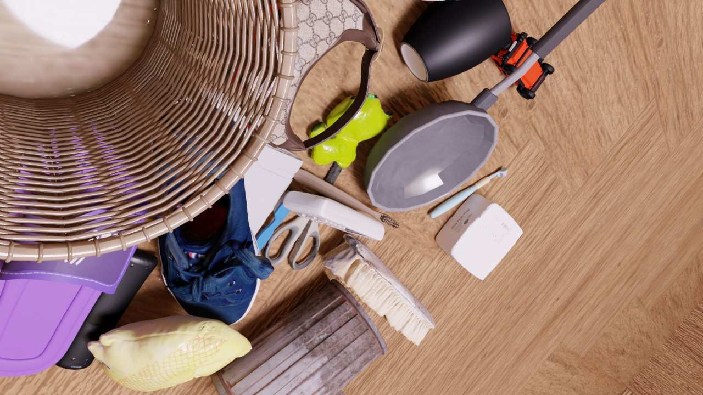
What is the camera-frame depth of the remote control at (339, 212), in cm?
59.1
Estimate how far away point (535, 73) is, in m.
0.641
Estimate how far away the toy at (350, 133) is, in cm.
57.0
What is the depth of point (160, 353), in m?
0.506
